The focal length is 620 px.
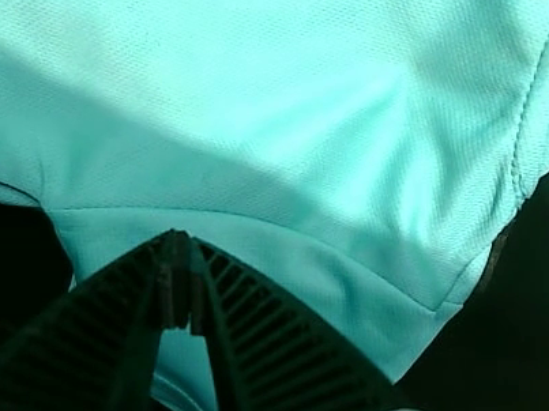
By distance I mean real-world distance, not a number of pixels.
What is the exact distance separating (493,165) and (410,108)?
0.103ft

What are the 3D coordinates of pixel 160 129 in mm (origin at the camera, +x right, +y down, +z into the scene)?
(-38, -25, 202)

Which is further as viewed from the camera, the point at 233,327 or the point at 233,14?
the point at 233,14

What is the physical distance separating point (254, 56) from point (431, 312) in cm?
10.6

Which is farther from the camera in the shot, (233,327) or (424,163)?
(424,163)

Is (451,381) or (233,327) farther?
(451,381)

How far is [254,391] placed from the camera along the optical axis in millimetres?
93

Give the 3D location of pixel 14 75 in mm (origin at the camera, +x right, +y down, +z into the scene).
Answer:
(-83, -41, 188)

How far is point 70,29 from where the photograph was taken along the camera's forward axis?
188 millimetres

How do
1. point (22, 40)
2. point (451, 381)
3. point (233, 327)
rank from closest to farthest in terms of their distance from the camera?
point (233, 327) → point (22, 40) → point (451, 381)

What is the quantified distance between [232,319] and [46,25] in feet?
0.416

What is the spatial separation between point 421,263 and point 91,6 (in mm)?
138

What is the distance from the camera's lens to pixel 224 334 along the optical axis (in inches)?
4.14

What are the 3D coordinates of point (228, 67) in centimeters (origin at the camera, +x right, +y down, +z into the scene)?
(-1.5, -4.5, 20.0)

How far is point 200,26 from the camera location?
0.640ft

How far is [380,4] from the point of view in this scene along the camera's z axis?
200mm

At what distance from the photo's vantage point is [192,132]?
203 mm

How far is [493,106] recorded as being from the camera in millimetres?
203

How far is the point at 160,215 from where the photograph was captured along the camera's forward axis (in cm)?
21.0

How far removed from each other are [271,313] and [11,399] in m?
0.045

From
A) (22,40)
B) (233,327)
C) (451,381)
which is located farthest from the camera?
(451,381)

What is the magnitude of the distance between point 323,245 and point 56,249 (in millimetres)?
95

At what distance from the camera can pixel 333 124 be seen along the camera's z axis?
210 millimetres
